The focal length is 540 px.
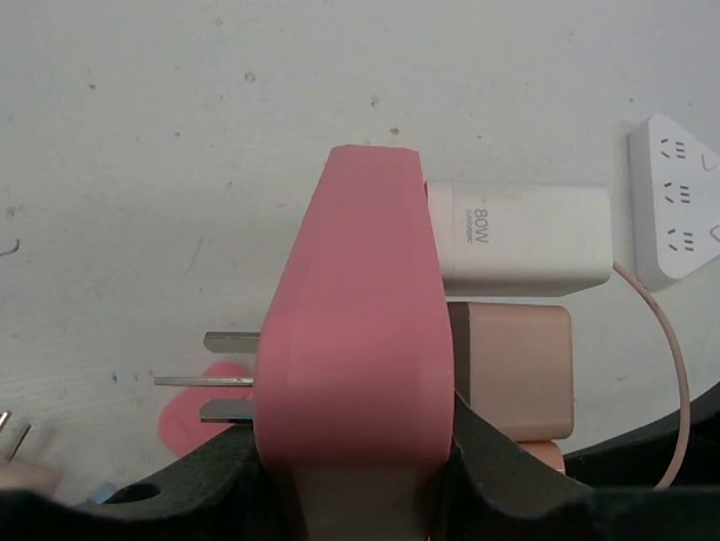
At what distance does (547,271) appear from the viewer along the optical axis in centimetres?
15.3

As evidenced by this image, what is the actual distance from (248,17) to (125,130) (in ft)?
0.407

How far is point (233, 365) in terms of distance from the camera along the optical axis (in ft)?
1.035

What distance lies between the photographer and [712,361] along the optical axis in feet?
1.383

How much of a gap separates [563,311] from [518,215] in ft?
0.105

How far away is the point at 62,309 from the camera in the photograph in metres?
0.304

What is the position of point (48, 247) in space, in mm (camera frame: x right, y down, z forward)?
(-174, -13, 312)

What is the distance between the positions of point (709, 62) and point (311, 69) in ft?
1.401

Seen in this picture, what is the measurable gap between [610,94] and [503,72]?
11.3 cm

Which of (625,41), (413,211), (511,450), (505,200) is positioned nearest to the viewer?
(511,450)

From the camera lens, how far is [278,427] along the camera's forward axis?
8.4 cm

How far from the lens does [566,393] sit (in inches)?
5.93

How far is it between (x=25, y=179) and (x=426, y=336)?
31.3cm

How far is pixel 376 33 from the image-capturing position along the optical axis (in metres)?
0.421

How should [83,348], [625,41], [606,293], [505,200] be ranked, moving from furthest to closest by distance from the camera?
1. [625,41]
2. [606,293]
3. [83,348]
4. [505,200]

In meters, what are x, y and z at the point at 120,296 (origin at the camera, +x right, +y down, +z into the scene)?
(-0.136, 0.015, 0.314)

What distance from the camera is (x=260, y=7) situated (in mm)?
398

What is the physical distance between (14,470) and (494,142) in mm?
368

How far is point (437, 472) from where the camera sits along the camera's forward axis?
0.089m

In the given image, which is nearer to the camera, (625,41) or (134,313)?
(134,313)

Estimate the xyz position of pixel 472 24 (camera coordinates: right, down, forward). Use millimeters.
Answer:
(96, -209, 453)

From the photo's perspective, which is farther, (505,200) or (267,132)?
(267,132)
